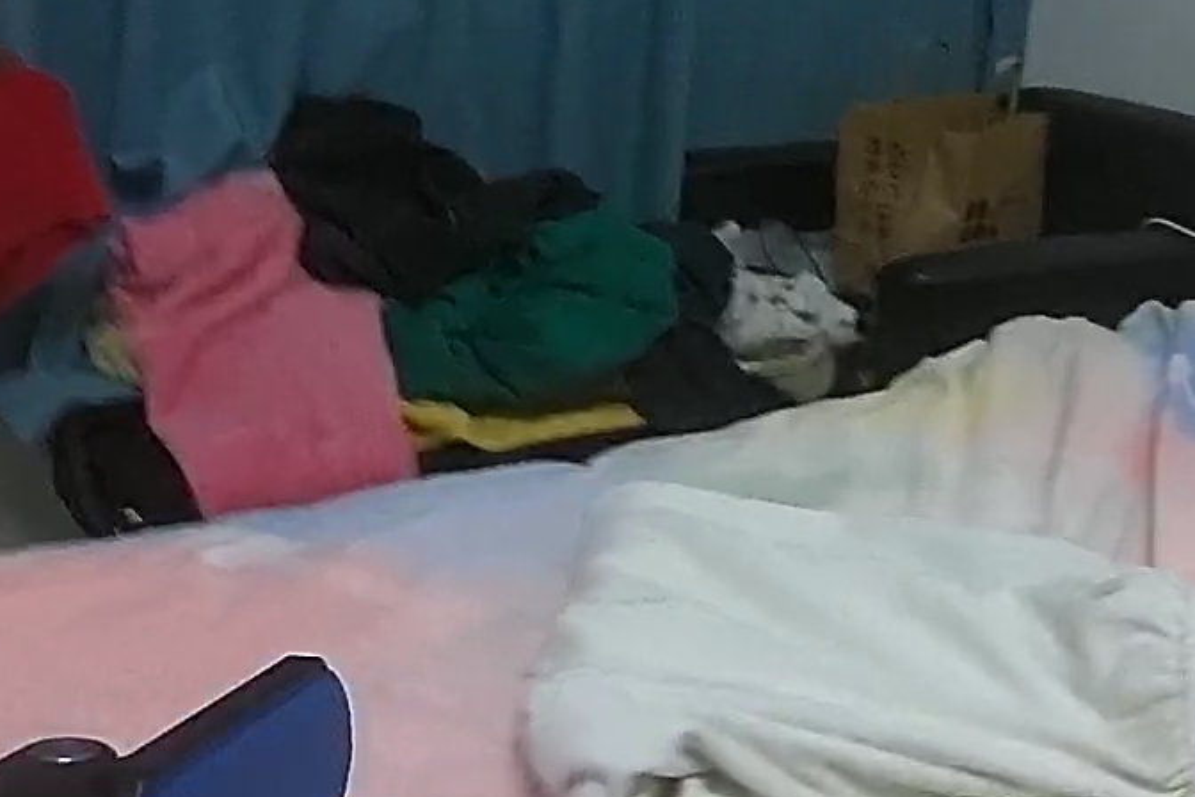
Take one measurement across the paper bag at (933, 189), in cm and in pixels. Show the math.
Physical size ≈ 34.0 cm
Endpoints: (836, 196), (1043, 183)
Size in the image = √((1043 - 836)² + (196 - 183)²) = 207 px
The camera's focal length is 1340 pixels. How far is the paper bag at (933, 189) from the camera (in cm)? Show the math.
Depth = focal length × physical size / size in the image = 1340 × 34.0 / 207 = 220.1 cm
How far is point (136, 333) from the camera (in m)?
1.523
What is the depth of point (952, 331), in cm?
153.6
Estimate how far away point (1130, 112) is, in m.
2.054
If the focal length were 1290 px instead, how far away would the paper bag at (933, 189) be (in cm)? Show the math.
Depth = focal length × physical size / size in the image = 1290 × 34.0 / 207 = 211.9 cm
